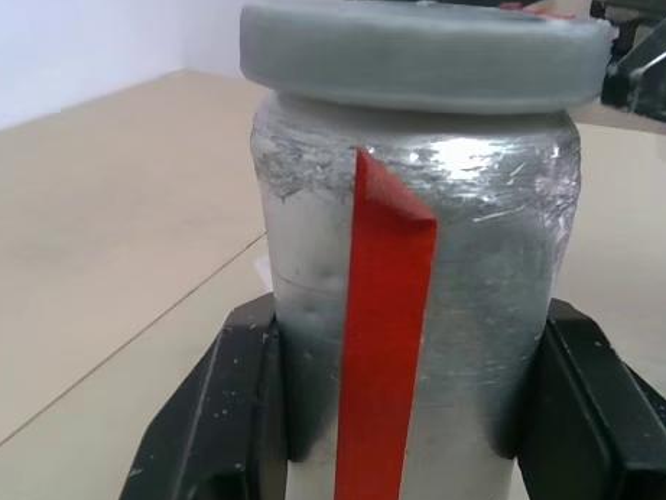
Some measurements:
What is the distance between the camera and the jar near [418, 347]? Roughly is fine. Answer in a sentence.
Measured from the camera, the jar near [418, 347] is 0.07 m away.
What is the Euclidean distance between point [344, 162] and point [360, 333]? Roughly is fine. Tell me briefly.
Straight-line distance, point [344, 162] to point [360, 333]: 0.02 m.
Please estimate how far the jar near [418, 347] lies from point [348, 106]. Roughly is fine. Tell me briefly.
Straight-line distance, the jar near [418, 347] to point [348, 106]: 0.03 m.
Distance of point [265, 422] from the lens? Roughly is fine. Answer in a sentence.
The distance between the lens and point [265, 422] is 0.06 m.
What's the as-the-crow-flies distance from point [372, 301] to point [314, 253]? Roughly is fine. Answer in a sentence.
The straight-line distance between point [372, 301] and point [314, 253] is 0.01 m.
